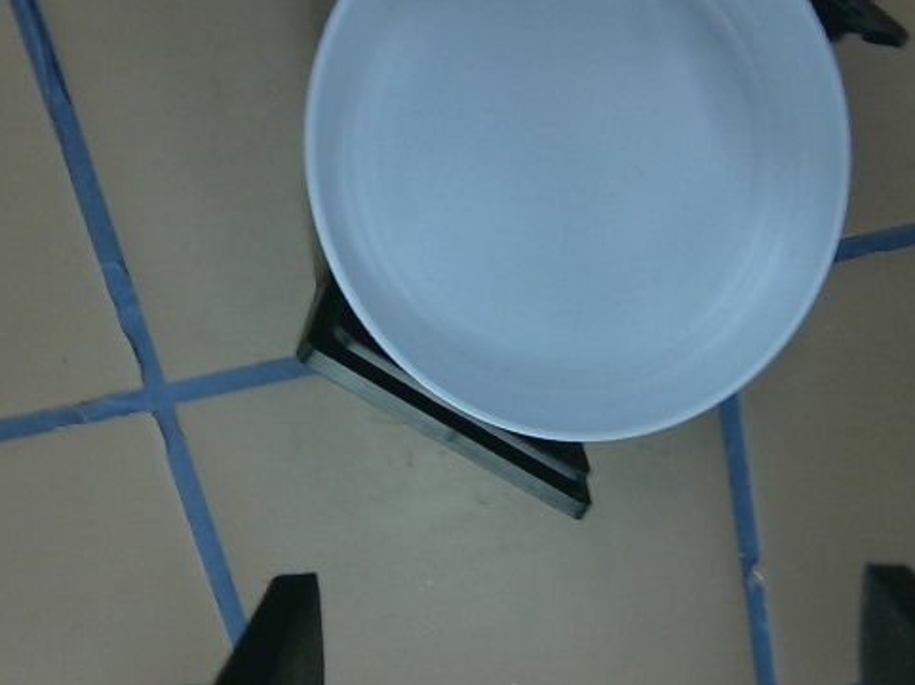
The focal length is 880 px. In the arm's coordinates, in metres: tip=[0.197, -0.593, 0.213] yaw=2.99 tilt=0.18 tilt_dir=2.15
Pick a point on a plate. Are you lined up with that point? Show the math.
Plate: at (579, 118)
Spot straight below the gripper: (492, 310)
Error right in the picture ~ 0.037 m
Error up in the picture ~ 0.071 m
Picture right, in the arm's axes = (cos(yaw), sin(yaw)) = (cos(2.99), sin(2.99)) = (-0.989, 0.151)
Picture up, in the arm's axes = (-sin(yaw), cos(yaw)) = (-0.151, -0.989)
Move = error right * picture right + error up * picture up = 0.037 * (-0.989, 0.151) + 0.071 * (-0.151, -0.989) = (-0.047, -0.065) m
New position = tip + move = (0.197, -0.593) + (-0.047, -0.065) = (0.150, -0.658) m
Distance to move = sqrt((-0.047)**2 + (-0.065)**2) = 0.080 m
Lined up (within 0.02 m)? 0.080 >= 0.02, so no
